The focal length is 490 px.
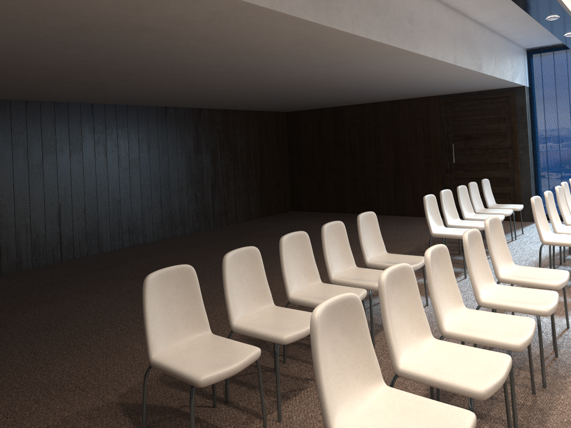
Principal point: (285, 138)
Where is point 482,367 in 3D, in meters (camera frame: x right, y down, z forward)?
(0.94, 1.10, 2.35)

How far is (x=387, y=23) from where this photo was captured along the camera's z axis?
4.50 m

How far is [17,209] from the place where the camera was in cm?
703

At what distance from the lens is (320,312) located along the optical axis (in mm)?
1996

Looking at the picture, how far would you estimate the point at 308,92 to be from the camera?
803cm

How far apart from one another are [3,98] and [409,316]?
641 cm

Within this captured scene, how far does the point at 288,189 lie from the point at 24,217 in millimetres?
6250

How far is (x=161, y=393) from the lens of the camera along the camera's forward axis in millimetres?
3186

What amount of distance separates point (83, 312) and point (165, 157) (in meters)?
4.43

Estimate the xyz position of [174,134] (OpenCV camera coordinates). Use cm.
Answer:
(-213, -9, 935)

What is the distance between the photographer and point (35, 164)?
23.8ft

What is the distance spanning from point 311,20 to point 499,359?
2.40 metres

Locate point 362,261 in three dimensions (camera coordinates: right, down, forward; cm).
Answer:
(102, 164, 653)

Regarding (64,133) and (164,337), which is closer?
(164,337)

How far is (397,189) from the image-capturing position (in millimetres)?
10365

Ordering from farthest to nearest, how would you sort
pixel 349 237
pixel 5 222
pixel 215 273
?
pixel 349 237 → pixel 5 222 → pixel 215 273

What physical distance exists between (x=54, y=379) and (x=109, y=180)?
502 cm

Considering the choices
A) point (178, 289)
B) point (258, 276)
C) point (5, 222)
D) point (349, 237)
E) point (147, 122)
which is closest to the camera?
point (178, 289)

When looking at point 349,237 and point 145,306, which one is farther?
point 349,237

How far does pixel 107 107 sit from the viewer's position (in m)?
8.26

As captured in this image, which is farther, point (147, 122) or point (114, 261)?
point (147, 122)

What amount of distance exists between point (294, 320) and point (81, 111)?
238 inches

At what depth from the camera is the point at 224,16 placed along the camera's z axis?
327cm
